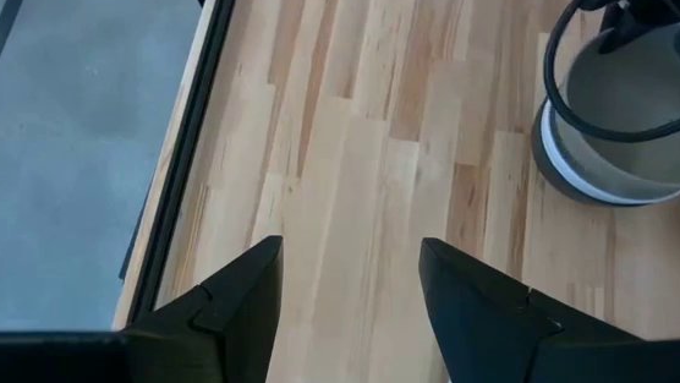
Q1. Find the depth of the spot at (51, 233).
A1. 1.363 metres

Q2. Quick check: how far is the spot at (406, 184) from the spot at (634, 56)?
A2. 0.247 metres

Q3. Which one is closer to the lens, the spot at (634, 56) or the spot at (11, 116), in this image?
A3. the spot at (634, 56)

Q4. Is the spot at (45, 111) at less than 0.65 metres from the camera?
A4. nope

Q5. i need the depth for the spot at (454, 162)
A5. 0.485 metres

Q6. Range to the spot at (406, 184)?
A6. 0.480 metres

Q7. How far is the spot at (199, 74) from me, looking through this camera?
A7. 0.507 metres

